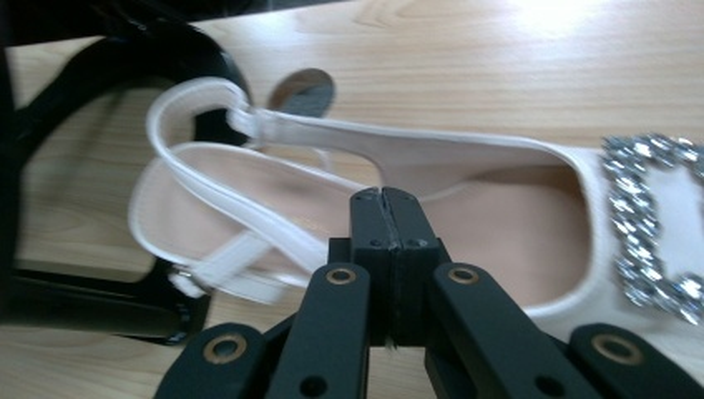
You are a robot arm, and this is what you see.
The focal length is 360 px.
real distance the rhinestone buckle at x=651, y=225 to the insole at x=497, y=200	2 inches
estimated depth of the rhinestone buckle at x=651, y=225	5 inches
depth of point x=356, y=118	8 inches
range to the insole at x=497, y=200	7 inches
